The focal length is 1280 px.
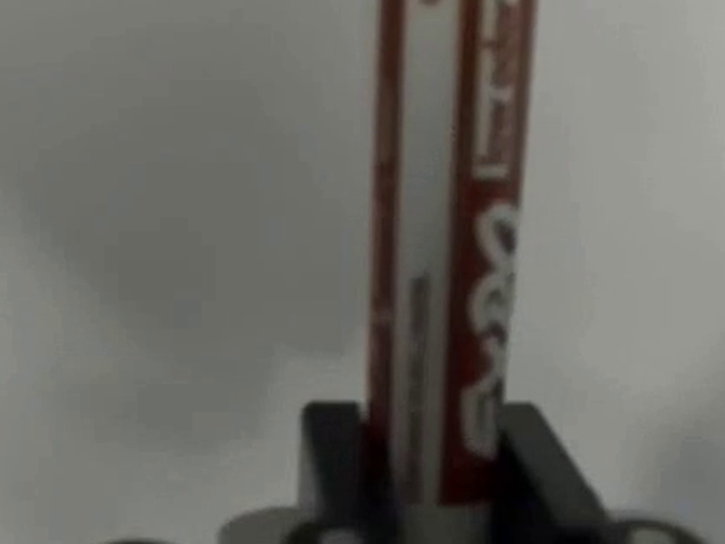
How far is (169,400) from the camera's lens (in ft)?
0.671

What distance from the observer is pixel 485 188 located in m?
0.144

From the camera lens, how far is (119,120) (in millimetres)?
168

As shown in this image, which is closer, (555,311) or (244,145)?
(244,145)

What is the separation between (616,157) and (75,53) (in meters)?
0.077

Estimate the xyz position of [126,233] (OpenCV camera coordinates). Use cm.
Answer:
(-3.4, -0.6, 18.0)

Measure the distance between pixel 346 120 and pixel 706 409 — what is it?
0.299ft

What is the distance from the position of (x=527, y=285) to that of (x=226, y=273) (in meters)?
0.046

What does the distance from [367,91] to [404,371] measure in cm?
4.2

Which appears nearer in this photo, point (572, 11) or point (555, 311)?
point (572, 11)

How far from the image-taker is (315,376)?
20.6 cm

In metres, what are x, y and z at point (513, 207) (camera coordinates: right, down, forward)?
(0.016, -0.007, 0.147)

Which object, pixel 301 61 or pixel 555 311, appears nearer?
pixel 301 61

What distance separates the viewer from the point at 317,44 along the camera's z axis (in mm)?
166

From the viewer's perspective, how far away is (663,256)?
0.201 metres

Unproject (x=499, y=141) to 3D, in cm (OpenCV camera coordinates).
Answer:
(1.4, -1.4, 14.2)

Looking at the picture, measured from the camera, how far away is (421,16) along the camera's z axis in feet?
0.459

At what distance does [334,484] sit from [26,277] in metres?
0.065

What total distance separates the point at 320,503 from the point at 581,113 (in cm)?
7.1

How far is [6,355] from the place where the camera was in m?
0.192

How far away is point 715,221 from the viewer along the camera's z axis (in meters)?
0.198
